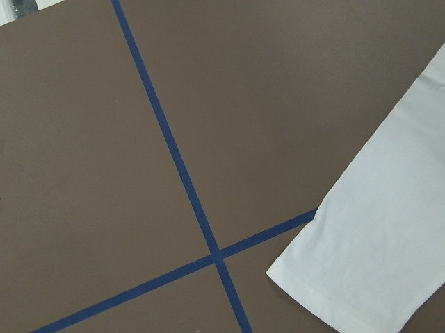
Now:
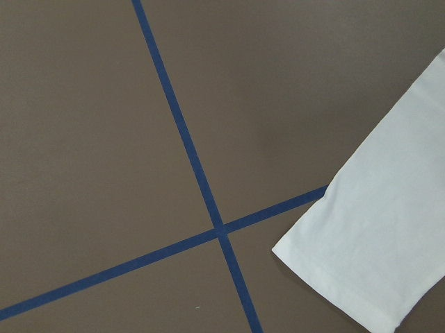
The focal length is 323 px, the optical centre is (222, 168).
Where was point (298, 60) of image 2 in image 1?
[284, 90]
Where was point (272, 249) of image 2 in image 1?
[267, 272]
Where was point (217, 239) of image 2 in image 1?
[214, 265]
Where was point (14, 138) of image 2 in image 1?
[23, 176]
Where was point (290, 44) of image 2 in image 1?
[276, 75]
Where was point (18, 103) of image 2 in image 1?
[26, 143]
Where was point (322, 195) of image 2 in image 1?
[312, 218]
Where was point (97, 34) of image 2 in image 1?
[97, 75]
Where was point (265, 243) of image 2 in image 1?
[260, 266]
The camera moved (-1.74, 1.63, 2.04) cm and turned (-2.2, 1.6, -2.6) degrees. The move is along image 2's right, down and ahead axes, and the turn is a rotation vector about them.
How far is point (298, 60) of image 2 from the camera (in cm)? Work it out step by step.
Match in image 1: (284, 90)
Lens distortion: small
Corrected for the turn = (284, 90) rotated by (2.2, -1.6, 2.6) degrees = (279, 80)
Disparity in y = 80 − 60 = 20 px
Pixels from centre = 80 − 168 = -88 px
Depth = (focal length × move down − pixels from centre × move ahead) / disparity = (323 × 1.63 − (-88) × 2.04) / 20 = (526.49 − (-179.52)) / 20 = 706.01 / 20 = 35.3 cm
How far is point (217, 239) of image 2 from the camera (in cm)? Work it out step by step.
Match in image 1: (214, 265)
Lens distortion: small
Corrected for the turn = (214, 265) rotated by (2.2, -1.6, 2.6) degrees = (201, 251)
Disparity in x = 201 − 217 = -16 px
Pixels from centre = 201 − 222 = -21 px
Depth = (focal length × move right − pixels from centre × move ahead) / disparity = (323 × (-1.74) − (-21) × 2.04) / (-16) = (-562.02 − (-42.84)) / (-16) = -519.18 / (-16) = 32.4 cm
